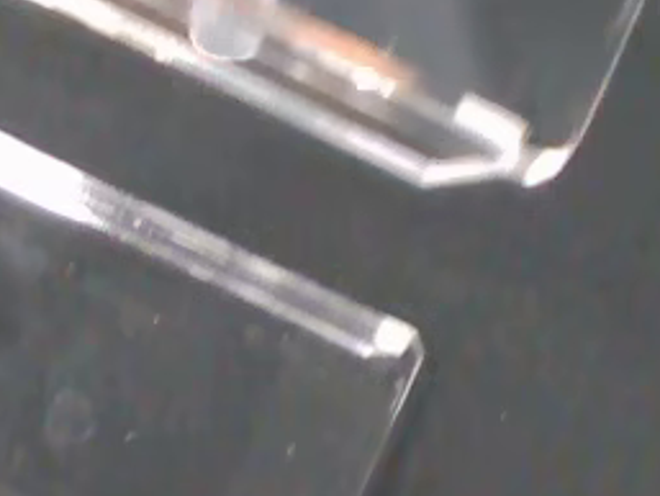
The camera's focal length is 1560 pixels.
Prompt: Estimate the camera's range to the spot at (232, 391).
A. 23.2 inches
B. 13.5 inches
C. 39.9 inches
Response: B

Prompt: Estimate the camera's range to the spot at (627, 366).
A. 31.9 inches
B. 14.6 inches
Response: B

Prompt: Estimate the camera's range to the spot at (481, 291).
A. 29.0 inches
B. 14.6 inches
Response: B

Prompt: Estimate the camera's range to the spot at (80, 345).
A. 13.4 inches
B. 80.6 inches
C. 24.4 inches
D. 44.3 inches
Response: A

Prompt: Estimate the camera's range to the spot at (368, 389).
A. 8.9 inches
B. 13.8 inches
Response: B

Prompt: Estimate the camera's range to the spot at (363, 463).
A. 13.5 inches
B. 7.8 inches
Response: A

